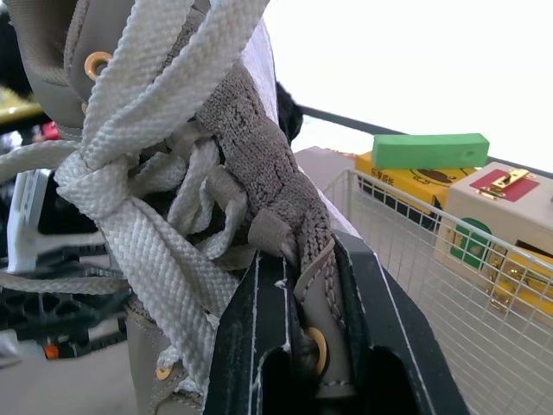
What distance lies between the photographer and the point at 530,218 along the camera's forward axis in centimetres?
37.4

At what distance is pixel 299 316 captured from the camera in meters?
0.07

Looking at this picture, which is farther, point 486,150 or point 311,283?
point 486,150

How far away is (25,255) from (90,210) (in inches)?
5.37

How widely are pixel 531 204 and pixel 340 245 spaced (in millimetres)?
431

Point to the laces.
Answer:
(130, 216)

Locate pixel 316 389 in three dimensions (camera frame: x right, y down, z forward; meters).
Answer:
(0.008, 0.033, 0.061)

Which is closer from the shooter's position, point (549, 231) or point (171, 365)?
point (171, 365)

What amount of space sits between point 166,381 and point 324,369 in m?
0.05

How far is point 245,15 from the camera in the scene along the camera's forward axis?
68 mm

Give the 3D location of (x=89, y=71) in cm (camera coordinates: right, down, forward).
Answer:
(-4.7, -3.5, 8.5)

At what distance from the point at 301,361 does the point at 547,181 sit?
523 millimetres

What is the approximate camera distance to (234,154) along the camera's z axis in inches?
3.40

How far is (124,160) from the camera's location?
0.275 feet

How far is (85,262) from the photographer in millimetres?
189

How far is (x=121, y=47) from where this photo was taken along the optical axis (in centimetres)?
6.8

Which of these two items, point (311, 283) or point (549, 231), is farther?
point (549, 231)

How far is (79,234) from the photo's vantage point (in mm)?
198
